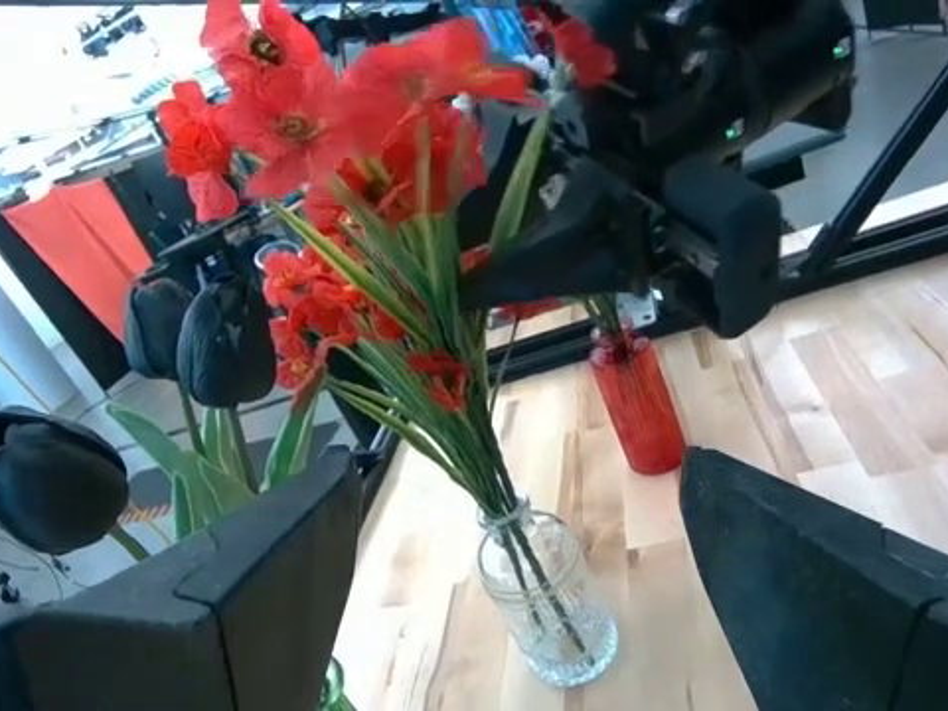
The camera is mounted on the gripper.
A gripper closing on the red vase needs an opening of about 4.8 cm.
